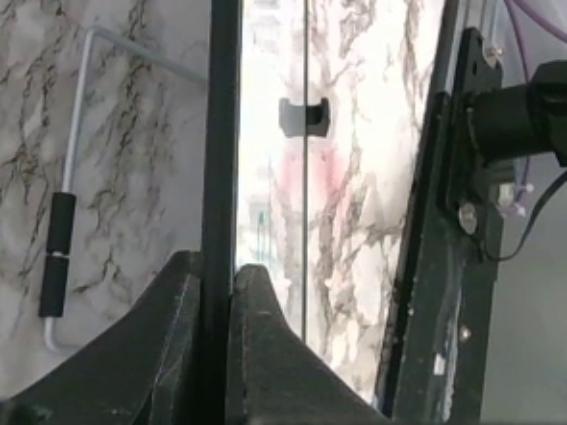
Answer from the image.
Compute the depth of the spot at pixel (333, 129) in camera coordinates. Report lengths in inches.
Its depth is about 19.9 inches.
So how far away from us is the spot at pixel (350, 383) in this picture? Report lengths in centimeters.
Maybe 49.3 centimeters.
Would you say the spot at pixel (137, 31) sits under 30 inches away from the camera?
Yes.
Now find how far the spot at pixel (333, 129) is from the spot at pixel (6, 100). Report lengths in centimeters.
Looks like 24.8 centimeters.
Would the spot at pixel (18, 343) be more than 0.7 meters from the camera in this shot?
No.
